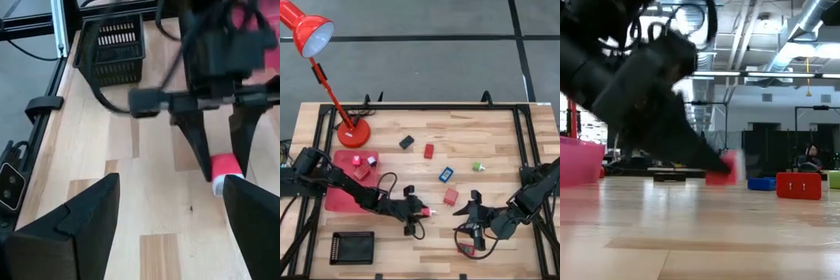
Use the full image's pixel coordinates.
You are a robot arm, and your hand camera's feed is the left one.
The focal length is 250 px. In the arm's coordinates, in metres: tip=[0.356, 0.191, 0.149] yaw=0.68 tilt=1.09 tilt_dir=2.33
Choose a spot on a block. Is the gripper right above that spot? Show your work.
Block: at (224, 166)
Spot straight below the gripper: (184, 277)
Offset right in the picture ≈ 0.047 m
Offset up in the picture ≈ 0.083 m
Picture right, in the arm's axes = (cos(yaw), sin(yaw)) = (cos(0.68), sin(0.68)) = (0.778, 0.629)
Picture up, in the arm's axes = (-sin(yaw), cos(yaw)) = (-0.629, 0.778)
Move = offset right × picture right + offset up × picture up = 0.047 × (0.778, 0.629) + 0.083 × (-0.629, 0.778) = (-0.016, 0.094) m
New position = tip + move = (0.356, 0.191) + (-0.016, 0.094) = (0.340, 0.285) m
Distance to move = √((-0.016)² + 0.094²) = 0.095 m
Lined up (within 0.02 m)? 0.095 ≥ 0.02, so no
